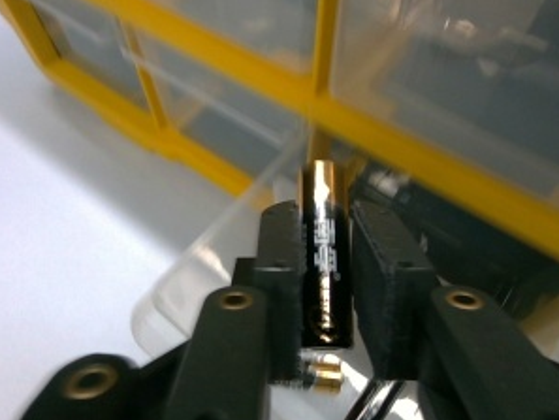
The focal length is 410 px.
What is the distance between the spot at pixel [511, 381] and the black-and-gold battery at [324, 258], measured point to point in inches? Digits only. 1.5
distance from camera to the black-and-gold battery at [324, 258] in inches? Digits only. 3.2
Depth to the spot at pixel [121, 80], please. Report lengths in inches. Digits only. 11.0
